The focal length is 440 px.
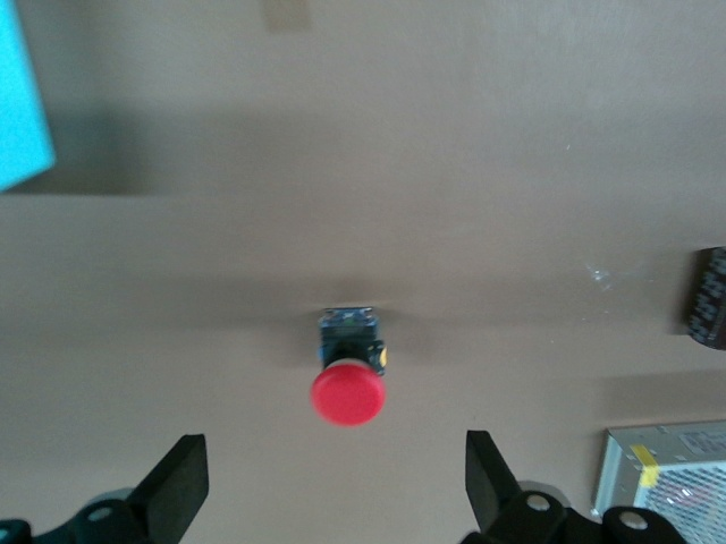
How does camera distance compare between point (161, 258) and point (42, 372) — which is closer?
point (161, 258)

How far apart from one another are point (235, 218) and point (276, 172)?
0.123ft

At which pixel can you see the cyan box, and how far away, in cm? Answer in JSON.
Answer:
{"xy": [22, 96], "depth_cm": 22.9}

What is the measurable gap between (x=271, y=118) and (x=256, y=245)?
0.075 metres

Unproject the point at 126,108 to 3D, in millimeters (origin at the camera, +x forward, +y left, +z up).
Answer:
(236, 130, 92)

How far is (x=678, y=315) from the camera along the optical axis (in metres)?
0.297

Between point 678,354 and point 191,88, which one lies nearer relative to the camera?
point 191,88

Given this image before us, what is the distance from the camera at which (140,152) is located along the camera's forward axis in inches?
9.67

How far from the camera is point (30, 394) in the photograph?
30.8 cm

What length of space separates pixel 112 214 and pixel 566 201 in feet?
0.890

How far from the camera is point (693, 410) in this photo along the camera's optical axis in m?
0.331

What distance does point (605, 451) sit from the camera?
13.51 inches

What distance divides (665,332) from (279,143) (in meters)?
0.285

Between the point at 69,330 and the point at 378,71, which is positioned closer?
the point at 378,71

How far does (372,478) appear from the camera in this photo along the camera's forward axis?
0.349 m

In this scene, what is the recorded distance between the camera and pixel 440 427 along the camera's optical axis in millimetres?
330

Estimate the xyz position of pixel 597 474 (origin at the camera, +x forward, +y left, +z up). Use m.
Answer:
(0.354, -0.187, -0.161)

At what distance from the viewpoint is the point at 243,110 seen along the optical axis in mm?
239
